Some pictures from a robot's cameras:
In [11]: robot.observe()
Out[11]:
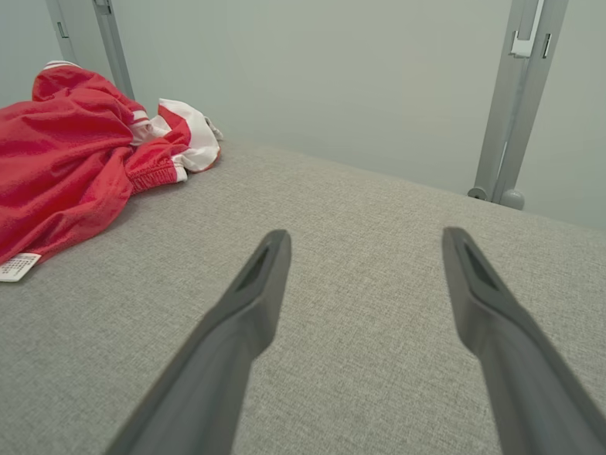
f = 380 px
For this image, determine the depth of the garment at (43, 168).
Roughly 328 millimeters.

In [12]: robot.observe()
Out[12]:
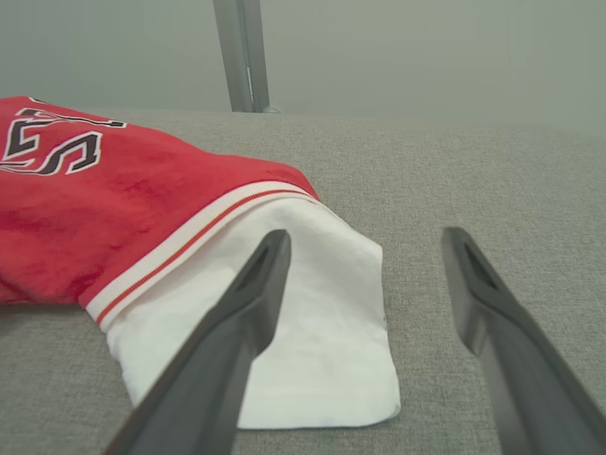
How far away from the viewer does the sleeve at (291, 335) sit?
I'd say 183 millimeters.

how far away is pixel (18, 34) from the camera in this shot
Pixel (18, 34) sits about 698 millimeters away.

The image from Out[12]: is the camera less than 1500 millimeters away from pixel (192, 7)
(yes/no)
Yes.

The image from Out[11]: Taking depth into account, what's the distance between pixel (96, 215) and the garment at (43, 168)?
I get 55 millimeters.

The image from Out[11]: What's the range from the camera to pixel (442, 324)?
235 millimeters, roughly.

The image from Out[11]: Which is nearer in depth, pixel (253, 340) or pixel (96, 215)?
Pixel (253, 340) is nearer.

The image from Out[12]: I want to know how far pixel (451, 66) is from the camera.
That's 641 millimeters.

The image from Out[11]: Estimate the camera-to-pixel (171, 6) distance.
Close to 881 millimeters.

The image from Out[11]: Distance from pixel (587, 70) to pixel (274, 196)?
503 millimeters

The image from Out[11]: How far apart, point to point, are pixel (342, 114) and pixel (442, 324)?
Estimated: 601 millimeters.

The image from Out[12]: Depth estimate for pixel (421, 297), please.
206 millimeters or so.

